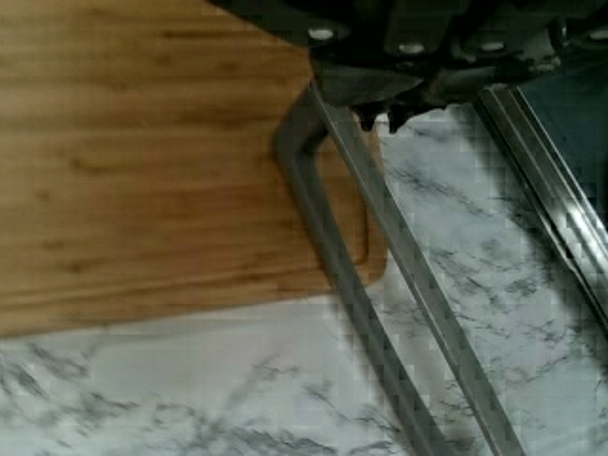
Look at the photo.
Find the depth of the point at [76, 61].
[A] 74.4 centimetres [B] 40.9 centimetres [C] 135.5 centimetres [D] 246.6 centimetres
[B] 40.9 centimetres
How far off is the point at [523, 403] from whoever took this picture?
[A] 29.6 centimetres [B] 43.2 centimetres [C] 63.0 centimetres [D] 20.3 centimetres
[B] 43.2 centimetres
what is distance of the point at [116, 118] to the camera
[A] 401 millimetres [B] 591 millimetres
[A] 401 millimetres
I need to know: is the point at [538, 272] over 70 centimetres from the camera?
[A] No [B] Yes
[A] No
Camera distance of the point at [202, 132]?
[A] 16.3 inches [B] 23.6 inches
[A] 16.3 inches
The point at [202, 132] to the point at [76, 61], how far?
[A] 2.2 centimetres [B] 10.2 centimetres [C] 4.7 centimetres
[B] 10.2 centimetres
